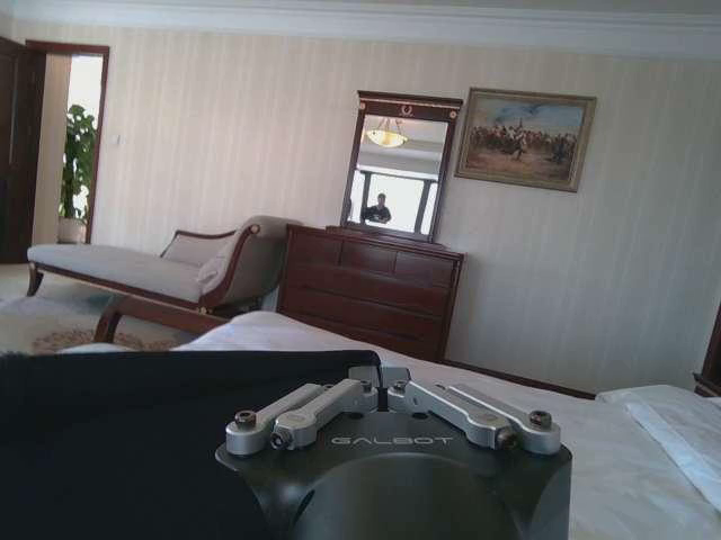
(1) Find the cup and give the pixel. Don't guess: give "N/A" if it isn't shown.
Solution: N/A
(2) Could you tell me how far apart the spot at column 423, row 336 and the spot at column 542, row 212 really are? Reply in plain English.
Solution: Best guess: 119 cm.
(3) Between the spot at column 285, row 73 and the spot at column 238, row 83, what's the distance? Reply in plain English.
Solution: About 41 cm, straight-line.
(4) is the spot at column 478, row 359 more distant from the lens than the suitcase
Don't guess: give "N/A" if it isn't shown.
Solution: N/A
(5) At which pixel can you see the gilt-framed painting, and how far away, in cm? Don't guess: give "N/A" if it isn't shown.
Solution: column 526, row 138, 297 cm
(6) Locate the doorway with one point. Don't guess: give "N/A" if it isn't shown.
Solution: column 69, row 147
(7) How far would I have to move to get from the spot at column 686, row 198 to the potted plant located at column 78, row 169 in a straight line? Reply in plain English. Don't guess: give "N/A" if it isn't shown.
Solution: ~531 cm
